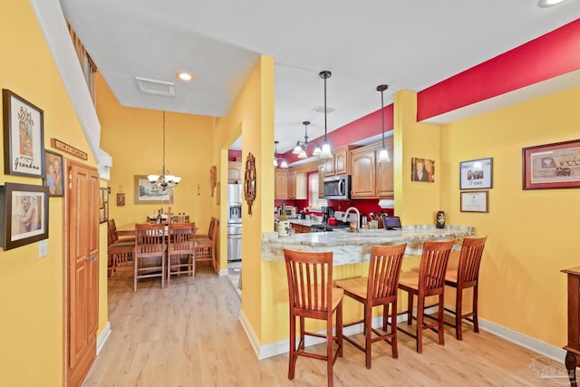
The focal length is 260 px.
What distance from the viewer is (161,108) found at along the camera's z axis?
3.89 meters

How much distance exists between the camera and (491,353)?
245 centimetres

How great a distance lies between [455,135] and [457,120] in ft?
0.62

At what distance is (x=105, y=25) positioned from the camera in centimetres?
207

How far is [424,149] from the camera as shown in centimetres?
336

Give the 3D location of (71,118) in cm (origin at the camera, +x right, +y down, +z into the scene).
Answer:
(-165, -57, 196)

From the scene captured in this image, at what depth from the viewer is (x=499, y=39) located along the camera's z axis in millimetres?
2252

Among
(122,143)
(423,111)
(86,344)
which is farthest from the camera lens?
(122,143)

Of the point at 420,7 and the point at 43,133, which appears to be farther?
the point at 420,7

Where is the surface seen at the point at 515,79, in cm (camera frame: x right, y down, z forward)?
(205, -104, 238)

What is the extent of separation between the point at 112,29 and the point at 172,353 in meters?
2.88

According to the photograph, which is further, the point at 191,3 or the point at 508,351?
the point at 508,351

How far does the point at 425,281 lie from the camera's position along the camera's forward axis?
2449 mm

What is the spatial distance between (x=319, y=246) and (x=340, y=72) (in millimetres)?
1885

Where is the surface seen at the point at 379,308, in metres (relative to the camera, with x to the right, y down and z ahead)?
(1.03, 1.33, 3.03)

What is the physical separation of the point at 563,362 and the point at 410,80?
10.0 feet

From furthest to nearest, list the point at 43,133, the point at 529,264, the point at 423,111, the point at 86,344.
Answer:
1. the point at 423,111
2. the point at 529,264
3. the point at 86,344
4. the point at 43,133

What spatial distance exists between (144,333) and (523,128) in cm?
451

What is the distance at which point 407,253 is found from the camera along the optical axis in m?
2.81

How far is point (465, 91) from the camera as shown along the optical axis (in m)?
2.80

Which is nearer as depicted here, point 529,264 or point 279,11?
point 279,11

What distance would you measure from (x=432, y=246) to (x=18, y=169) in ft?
9.64

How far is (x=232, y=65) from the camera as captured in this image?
2.65 meters
